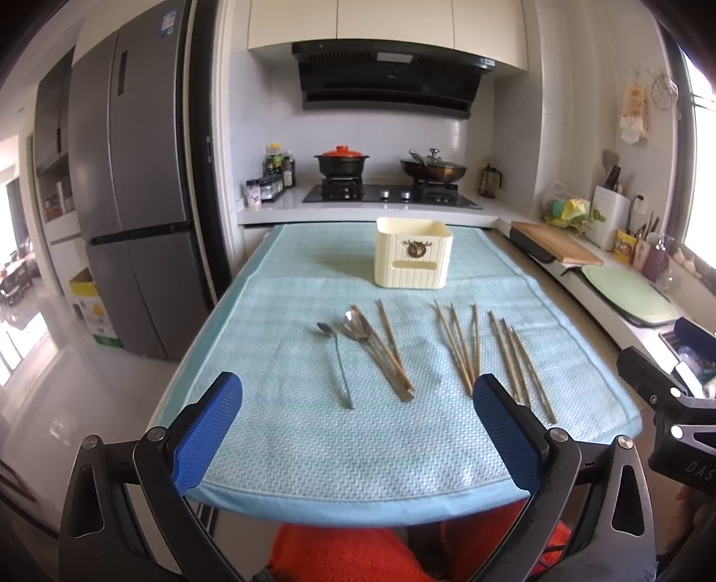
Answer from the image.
Between the desk at (x=287, y=447) and the small metal spoon at (x=326, y=328), the greater distance from the camera belongs to the small metal spoon.
Comparing the spot at (x=453, y=403) with the spot at (x=521, y=329), the object at greater depth is the spot at (x=521, y=329).
Measured from the camera, the spot at (x=444, y=163) is 107.9 centimetres away.
The spot at (x=587, y=247) is at a depth of 77.2 centimetres.
